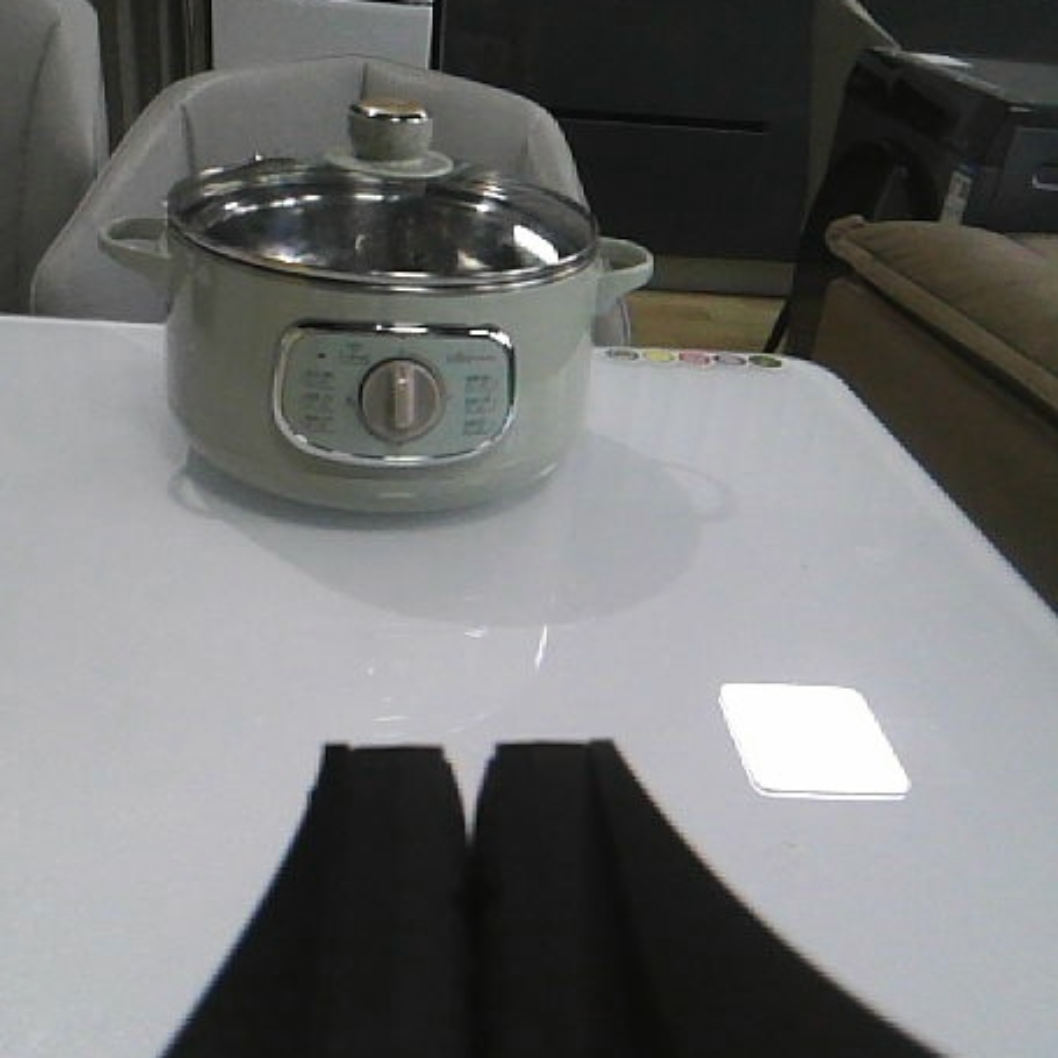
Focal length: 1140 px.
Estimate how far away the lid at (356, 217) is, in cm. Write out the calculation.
Actual span ~ 23.6 cm
Opposite edges: (168, 217), (591, 217)
Span in pixels = 591 - 168 = 423 px
Depth = focal length * actual span / span in pixels = 1140 * 23.6 / 423 = 63.6 cm
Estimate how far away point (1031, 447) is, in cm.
126.5
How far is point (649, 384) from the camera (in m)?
0.835
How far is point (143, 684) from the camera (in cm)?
48.9
